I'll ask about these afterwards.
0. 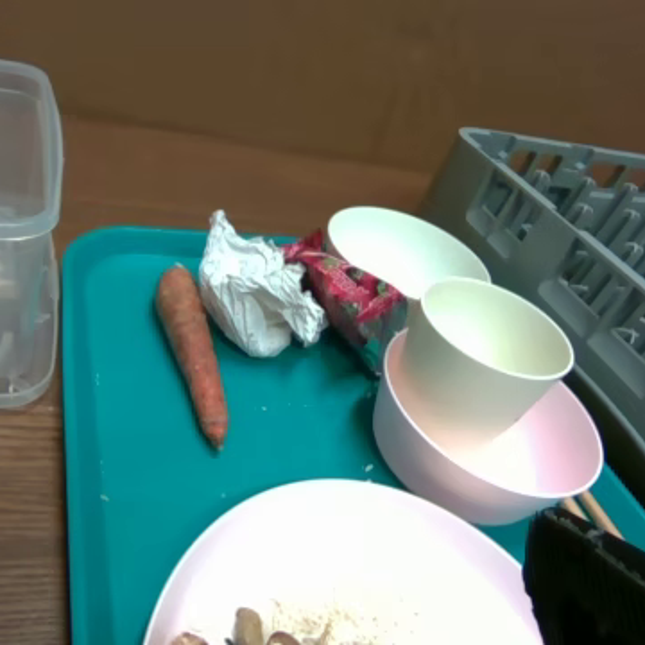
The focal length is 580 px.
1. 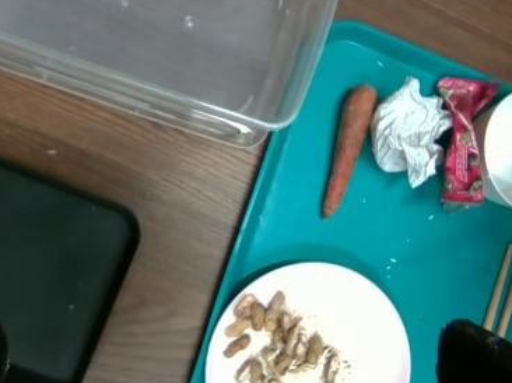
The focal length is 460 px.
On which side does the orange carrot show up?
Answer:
Right
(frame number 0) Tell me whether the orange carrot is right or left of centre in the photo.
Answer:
Left
